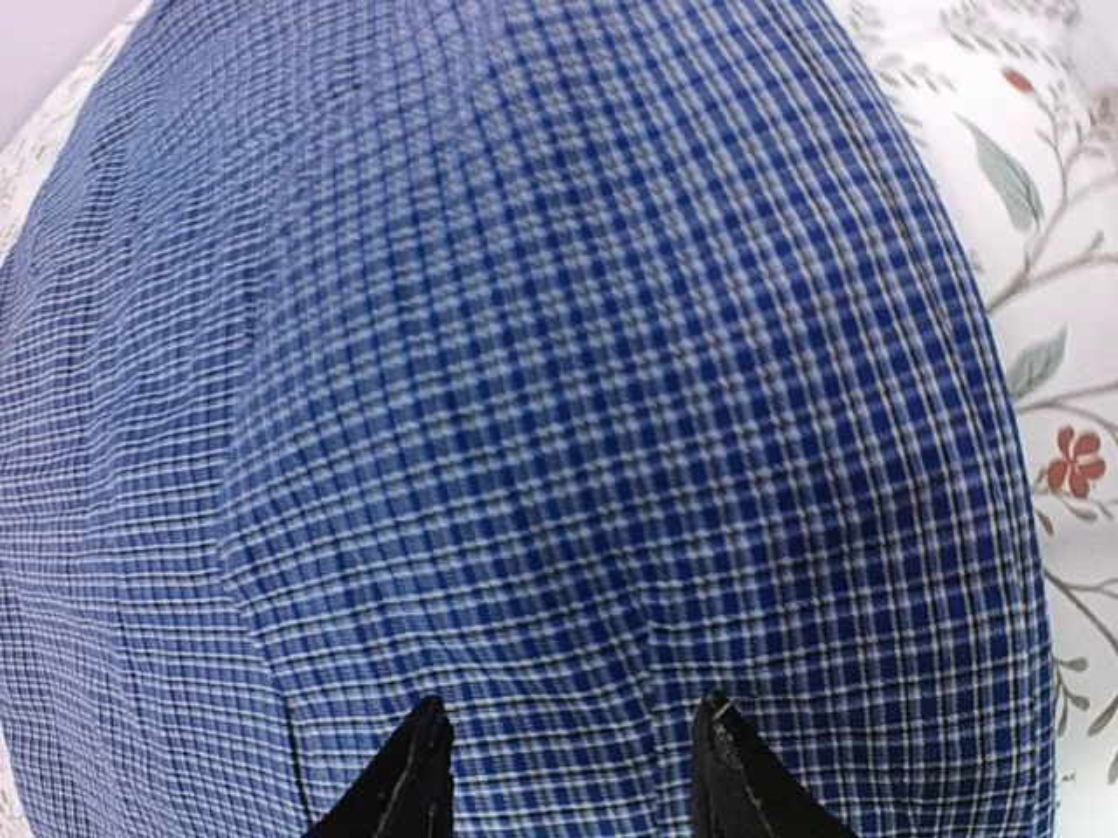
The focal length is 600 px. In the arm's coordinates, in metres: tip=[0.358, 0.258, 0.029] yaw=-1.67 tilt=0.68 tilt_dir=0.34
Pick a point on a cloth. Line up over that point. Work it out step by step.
Cloth: pixel (514, 358)
Where the gripper would land: (599, 691)
Gap right in the picture ≈ -0.015 m
Gap up in the picture ≈ 0.068 m
Picture right, in the arm's axes = (cos(yaw), sin(yaw)) = (cos(-1.67), sin(-1.67)) = (-0.099, -0.995)
Picture up, in the arm's axes = (-sin(yaw), cos(yaw)) = (0.995, -0.099)
Move = gap right × picture right + gap up × picture up = -0.015 × (-0.099, -0.995) + 0.068 × (0.995, -0.099) = (0.069, 0.008) m
Goal = tip + move = (0.358, 0.258) + (0.069, 0.008) = (0.427, 0.266) m
Distance to move = √(0.069² + 0.008²) = 0.069 m
Lined up before moving (within 0.02 m)? 0.069 ≥ 0.02, so no
